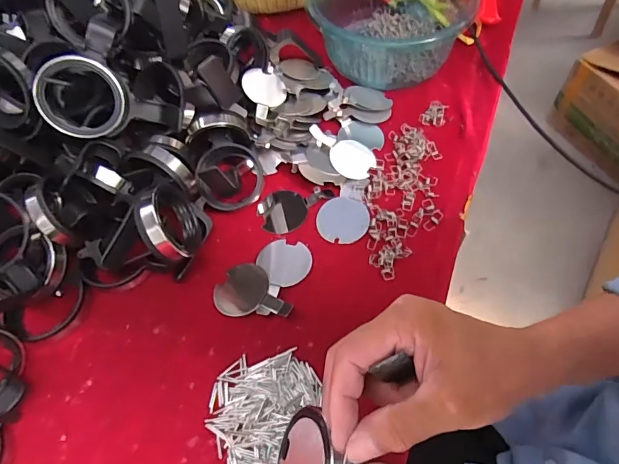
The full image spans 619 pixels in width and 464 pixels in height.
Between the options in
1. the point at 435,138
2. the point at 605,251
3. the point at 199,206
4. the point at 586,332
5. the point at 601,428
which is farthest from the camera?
the point at 605,251

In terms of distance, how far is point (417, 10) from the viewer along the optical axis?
0.61 m

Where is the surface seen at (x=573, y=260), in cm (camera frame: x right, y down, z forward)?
(74.8, 8.0, 114.3)

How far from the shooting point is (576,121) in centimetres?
124.9

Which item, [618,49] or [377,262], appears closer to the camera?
[377,262]

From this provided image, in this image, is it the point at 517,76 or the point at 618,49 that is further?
the point at 517,76

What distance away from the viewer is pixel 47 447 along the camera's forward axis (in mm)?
370

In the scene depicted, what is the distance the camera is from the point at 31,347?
413 mm

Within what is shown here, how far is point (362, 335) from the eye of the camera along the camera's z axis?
0.24 meters

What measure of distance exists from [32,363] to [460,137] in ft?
1.63

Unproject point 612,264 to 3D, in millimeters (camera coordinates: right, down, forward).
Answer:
(800, 86, 1055)

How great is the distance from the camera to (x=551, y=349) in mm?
235

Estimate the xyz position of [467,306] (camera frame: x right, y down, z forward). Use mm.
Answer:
(428, 200, 1114)

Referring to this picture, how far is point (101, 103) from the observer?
46.1 centimetres

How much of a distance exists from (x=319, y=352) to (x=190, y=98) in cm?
27.8

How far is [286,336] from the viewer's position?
1.293ft

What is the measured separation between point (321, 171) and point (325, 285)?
13.2 cm

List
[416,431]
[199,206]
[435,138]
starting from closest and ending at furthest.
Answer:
[416,431] → [199,206] → [435,138]

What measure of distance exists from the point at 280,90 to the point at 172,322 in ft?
1.02

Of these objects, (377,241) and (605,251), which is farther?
(605,251)

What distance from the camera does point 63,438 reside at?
37.2cm

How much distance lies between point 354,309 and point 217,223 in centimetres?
17.4

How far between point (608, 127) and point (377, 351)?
1.33 metres
